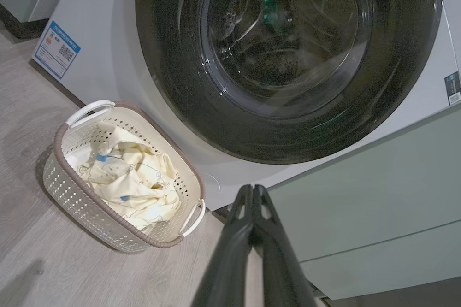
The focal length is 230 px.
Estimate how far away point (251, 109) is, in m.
0.47
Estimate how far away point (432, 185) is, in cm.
54.4
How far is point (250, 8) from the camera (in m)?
0.39
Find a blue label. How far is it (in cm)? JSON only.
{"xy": [56, 48], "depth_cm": 44.4}
